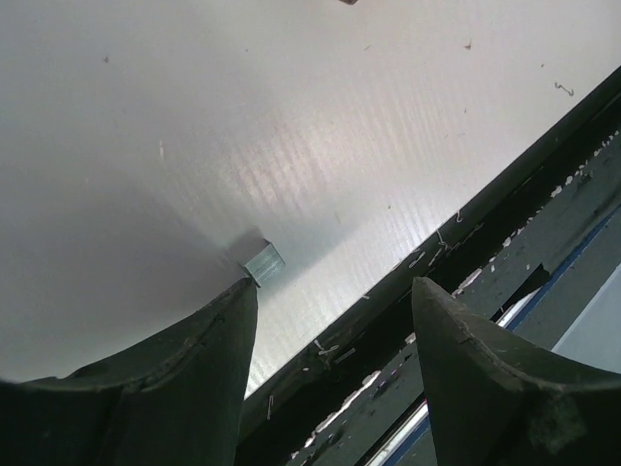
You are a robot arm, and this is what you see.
> Find a desk and give the pixel. If it isn't there, say "not visible".
[112, 143]
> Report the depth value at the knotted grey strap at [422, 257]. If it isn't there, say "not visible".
not visible
> So how far away from us is pixel [559, 303] in this picture?
roughly 28.6 cm
